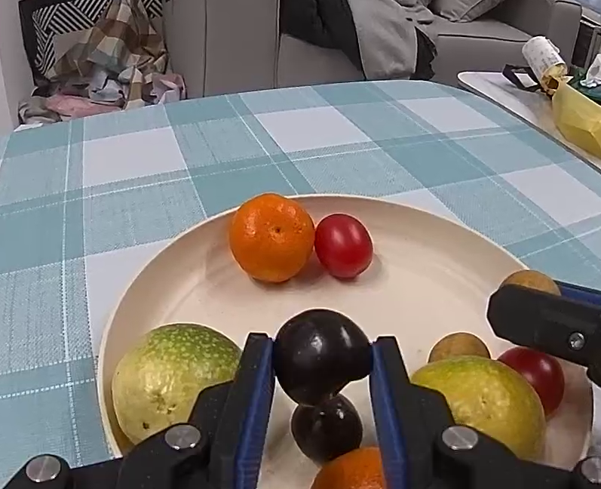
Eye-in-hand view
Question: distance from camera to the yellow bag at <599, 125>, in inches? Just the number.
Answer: 25

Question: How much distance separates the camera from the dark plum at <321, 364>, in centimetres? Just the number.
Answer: 13

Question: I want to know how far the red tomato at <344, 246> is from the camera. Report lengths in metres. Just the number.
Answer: 0.25

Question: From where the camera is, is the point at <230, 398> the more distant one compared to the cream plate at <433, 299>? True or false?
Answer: false

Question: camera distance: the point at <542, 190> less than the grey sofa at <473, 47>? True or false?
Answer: true

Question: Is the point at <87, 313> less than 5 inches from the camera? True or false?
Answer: false

